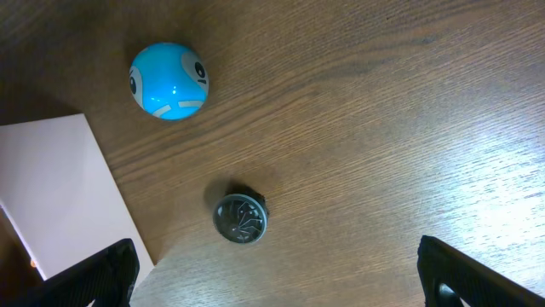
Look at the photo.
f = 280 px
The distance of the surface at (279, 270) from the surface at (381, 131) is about 17.6cm.
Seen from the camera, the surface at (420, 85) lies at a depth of 22.4cm.
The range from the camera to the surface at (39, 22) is 26.7cm.
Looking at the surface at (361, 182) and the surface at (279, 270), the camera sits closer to the surface at (361, 182).
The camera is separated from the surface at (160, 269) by 32.2cm.
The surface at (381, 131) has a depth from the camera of 23.9cm.
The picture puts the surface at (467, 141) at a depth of 22.9cm.
